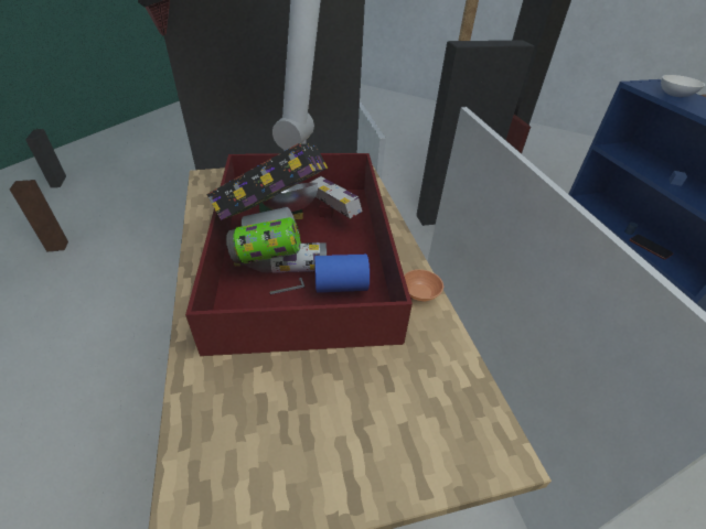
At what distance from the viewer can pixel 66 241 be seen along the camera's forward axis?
226.4cm

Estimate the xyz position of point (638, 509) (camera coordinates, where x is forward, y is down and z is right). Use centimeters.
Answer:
(137.6, 83.3, 96.8)

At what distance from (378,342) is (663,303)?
53.9cm

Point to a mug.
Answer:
[342, 273]

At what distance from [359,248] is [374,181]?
0.605 ft

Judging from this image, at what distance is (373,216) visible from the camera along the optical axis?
3.605 ft

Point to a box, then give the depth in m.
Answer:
(338,197), 1.030 m

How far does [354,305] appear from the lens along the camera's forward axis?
732mm

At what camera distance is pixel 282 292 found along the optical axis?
0.911 metres

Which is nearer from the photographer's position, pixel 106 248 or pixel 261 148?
pixel 261 148

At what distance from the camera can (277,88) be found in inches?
54.64

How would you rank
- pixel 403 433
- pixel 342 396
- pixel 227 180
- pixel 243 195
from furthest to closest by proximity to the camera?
pixel 227 180, pixel 243 195, pixel 342 396, pixel 403 433

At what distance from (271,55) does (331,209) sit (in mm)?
602

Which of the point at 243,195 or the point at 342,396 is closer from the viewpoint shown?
the point at 342,396

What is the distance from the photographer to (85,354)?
174.3cm

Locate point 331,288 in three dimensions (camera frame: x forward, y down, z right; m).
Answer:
(0.858, 0.050, -0.045)

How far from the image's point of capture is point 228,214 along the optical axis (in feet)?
2.820

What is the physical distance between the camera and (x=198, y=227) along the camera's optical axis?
3.545 feet

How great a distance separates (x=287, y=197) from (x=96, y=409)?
1233mm

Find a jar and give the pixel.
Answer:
(264,240)
